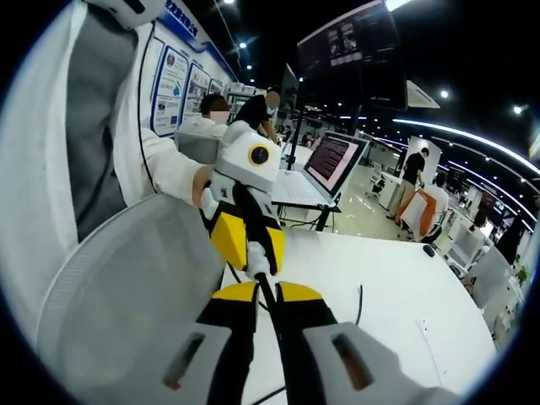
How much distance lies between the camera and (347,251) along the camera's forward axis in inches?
23.72

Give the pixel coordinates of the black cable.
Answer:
(268, 297)

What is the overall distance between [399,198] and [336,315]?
130.07 inches

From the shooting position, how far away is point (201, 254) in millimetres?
346

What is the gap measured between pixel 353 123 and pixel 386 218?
310.7 centimetres

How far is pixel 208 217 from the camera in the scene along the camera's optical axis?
0.541 ft

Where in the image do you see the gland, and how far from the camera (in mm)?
[256,271], 136 mm

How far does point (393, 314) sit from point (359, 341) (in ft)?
1.705

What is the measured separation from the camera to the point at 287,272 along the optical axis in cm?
46.3

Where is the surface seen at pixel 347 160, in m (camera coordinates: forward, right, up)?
(0.563, 0.268, 0.147)

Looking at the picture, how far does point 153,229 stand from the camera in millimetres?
233

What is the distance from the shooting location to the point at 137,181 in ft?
0.703

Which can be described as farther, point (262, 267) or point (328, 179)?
point (328, 179)

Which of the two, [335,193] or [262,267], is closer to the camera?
[262,267]

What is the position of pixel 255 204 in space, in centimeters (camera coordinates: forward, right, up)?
(19.7, -1.6, -0.2)

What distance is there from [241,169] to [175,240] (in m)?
0.185

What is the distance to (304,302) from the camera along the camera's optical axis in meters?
0.079

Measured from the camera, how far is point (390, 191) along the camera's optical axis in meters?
3.272

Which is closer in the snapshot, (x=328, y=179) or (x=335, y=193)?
(x=335, y=193)
